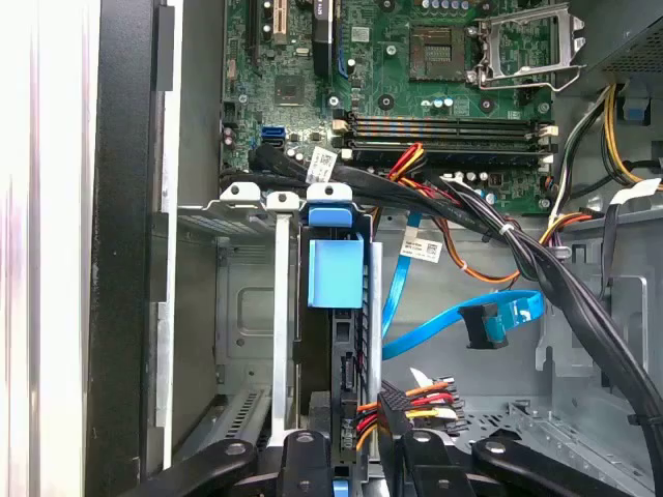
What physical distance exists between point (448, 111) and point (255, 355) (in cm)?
23.4

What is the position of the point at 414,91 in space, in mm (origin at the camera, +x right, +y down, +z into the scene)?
(64, -121, 307)

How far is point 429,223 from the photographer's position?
290 millimetres

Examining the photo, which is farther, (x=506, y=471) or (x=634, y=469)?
(x=634, y=469)

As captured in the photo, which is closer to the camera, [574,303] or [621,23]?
[574,303]

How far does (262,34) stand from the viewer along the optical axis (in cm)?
30.5

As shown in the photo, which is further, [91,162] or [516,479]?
[91,162]

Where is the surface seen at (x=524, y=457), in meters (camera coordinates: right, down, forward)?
(0.049, 0.051, 0.102)

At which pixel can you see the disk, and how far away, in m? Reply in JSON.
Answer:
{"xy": [338, 274], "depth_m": 0.159}

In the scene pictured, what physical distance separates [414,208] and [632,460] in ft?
0.61

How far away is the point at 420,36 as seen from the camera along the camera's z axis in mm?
307

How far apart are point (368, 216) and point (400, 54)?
0.20 m

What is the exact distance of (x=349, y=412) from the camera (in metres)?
0.16

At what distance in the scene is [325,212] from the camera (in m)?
0.16

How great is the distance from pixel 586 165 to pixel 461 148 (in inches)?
4.18

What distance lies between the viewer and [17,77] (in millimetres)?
319

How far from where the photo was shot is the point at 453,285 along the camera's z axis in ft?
1.05

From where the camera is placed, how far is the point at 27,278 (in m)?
0.32
